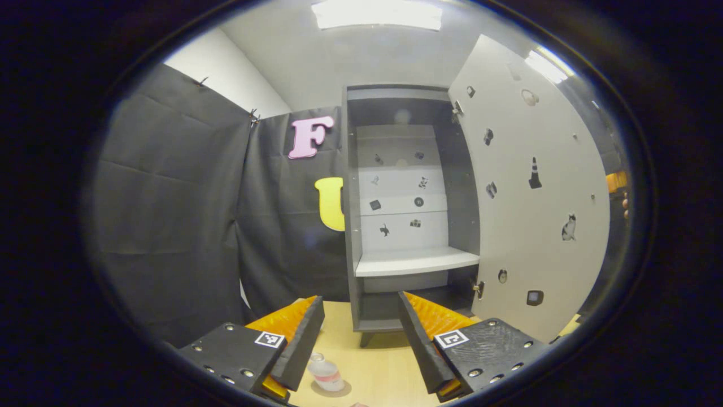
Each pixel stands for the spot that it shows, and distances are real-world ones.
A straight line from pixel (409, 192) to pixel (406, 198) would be one centimetre long.
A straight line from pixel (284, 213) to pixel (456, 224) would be twenty-seven centimetres long.
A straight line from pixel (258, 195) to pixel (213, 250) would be fourteen centimetres long.
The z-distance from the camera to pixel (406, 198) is twenty-four centimetres.
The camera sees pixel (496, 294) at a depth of ten centimetres.
